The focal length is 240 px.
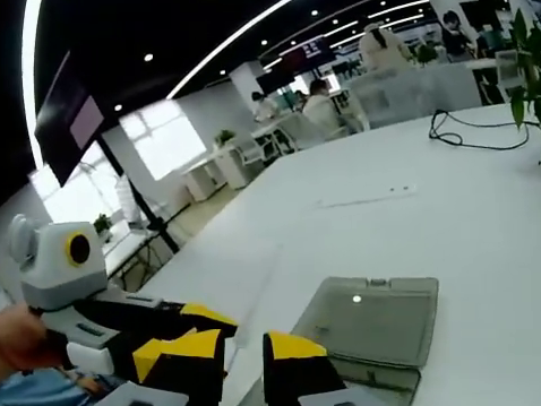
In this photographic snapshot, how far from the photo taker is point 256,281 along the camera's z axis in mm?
450

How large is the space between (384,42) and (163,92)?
491.3 centimetres

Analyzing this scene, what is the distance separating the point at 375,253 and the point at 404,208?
0.431 ft

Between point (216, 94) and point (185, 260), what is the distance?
6.342 m

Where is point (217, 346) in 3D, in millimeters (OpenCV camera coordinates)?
(-20, 57, 82)

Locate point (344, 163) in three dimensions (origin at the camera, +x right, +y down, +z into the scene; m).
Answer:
(0.254, -0.137, 0.786)

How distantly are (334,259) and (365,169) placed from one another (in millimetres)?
371

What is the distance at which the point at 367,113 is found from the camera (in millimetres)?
1605

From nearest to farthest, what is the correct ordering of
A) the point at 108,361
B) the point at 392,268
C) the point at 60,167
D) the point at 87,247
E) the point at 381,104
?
the point at 108,361 → the point at 87,247 → the point at 392,268 → the point at 60,167 → the point at 381,104

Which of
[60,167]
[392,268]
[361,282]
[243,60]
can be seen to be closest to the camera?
[361,282]

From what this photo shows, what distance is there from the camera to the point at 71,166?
0.748 m

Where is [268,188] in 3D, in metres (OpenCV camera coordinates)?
(-0.006, -0.058, 0.937)

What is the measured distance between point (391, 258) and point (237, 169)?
3699 millimetres

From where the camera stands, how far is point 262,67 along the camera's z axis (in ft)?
18.430

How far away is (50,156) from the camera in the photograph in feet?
2.506

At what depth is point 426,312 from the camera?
0.662 feet

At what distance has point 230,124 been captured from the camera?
617.4cm

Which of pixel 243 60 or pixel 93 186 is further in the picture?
pixel 243 60

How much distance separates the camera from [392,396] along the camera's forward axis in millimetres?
156

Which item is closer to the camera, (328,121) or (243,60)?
(328,121)

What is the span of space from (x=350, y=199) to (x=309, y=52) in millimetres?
2483

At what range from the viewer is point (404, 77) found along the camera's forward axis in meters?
0.951

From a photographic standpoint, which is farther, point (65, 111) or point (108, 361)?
point (65, 111)
